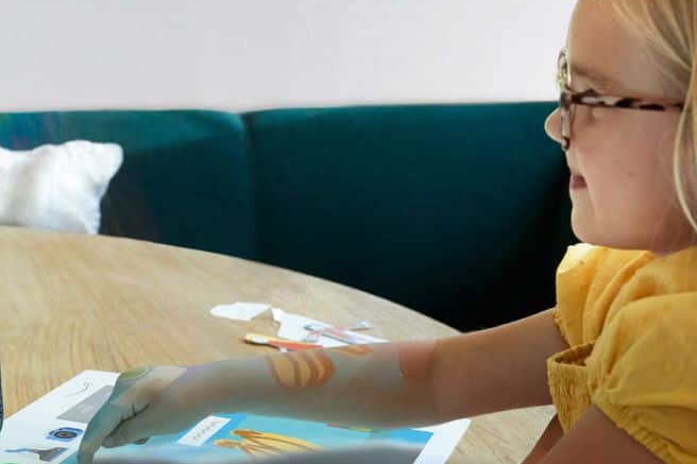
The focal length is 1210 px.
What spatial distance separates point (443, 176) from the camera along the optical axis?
2.67 meters

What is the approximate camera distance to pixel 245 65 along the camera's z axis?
2.78 m

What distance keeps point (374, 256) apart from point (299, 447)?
176 centimetres

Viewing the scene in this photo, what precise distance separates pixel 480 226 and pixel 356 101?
418 millimetres

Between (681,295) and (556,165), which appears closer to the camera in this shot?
(681,295)

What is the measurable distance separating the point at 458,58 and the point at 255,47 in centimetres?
47

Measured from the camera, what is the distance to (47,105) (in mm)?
2737

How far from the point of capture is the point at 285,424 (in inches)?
38.6

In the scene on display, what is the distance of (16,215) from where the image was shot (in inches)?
93.9

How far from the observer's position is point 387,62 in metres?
2.80

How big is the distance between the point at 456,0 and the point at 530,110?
32 cm

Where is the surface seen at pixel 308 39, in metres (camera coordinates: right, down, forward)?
(-0.09, -0.44, 2.77)

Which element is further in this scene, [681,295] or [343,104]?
[343,104]

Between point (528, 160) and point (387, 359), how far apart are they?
1.76m

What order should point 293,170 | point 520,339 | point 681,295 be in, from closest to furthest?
point 681,295 < point 520,339 < point 293,170

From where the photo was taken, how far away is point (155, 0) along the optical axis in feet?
8.93

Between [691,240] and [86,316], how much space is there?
27.6 inches

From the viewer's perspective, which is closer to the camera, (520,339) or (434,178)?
(520,339)

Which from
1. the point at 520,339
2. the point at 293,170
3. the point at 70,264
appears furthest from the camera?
the point at 293,170

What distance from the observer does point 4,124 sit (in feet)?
8.57

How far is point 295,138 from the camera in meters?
2.66

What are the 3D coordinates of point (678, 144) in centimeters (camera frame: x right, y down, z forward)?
(19, -5, 71)

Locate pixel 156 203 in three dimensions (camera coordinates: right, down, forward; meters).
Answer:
(-0.42, -0.06, 2.61)
